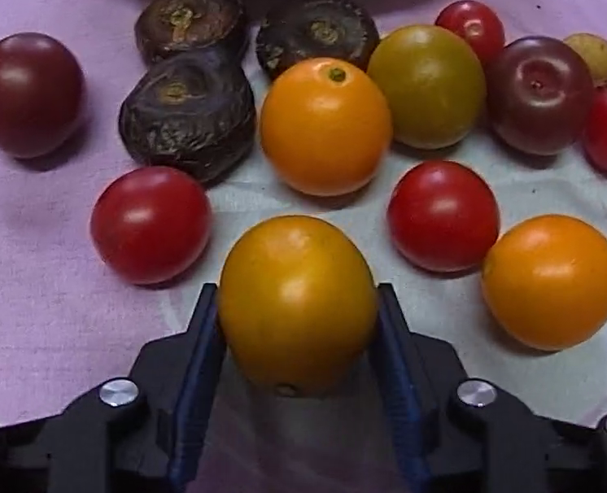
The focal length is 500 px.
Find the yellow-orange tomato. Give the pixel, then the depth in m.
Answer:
(297, 302), 0.098 m

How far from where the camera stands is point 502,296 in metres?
0.11

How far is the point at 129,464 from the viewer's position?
0.225 feet

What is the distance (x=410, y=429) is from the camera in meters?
0.08

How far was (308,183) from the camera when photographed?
13.2 centimetres

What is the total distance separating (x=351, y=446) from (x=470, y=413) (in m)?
0.05

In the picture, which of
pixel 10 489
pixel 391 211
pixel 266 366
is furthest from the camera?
pixel 391 211

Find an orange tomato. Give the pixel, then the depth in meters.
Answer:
(552,280), 0.108 meters

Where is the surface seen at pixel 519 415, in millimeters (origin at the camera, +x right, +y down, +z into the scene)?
(35, 28, 73)

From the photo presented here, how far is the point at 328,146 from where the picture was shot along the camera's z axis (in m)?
0.12

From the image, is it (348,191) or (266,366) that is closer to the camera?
(266,366)

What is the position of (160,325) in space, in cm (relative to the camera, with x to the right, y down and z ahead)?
(-3.8, 2.2, 12.9)

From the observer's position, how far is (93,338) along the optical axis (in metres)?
0.13

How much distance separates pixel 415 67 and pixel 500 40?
44 mm

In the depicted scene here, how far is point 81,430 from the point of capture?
6.9cm

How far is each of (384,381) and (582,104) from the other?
0.10 m

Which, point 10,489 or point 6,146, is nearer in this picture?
point 10,489

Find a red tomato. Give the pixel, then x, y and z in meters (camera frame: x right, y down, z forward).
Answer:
[150,223], at (-0.037, -0.005, 0.118)

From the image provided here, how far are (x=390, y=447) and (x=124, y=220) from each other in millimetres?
86

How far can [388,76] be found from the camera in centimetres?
13.8
